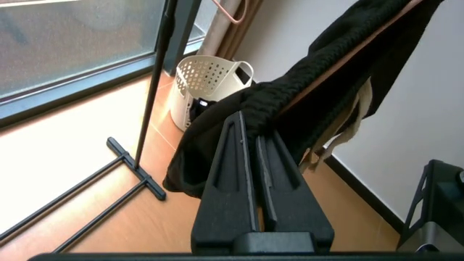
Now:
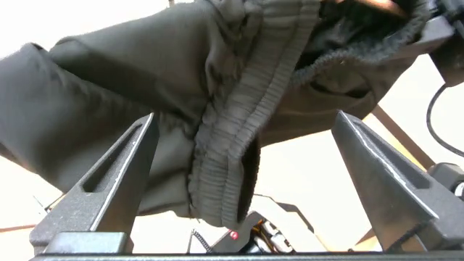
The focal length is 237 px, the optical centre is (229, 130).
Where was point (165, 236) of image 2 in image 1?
out of view
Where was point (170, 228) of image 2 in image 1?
out of view
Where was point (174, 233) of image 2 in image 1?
out of view
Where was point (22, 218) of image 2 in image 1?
out of view
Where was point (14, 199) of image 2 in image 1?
out of view
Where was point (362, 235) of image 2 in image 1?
out of view
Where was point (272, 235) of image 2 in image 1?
out of view
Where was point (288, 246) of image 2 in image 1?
out of view
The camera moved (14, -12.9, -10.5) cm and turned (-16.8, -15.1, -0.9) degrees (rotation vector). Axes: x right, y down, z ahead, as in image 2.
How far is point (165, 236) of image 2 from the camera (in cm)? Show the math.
In image 1: out of view, so can't triangulate
Estimated depth ≈ 115.8 cm
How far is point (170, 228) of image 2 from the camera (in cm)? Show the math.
In image 1: out of view, so can't triangulate
Estimated depth ≈ 117.2 cm
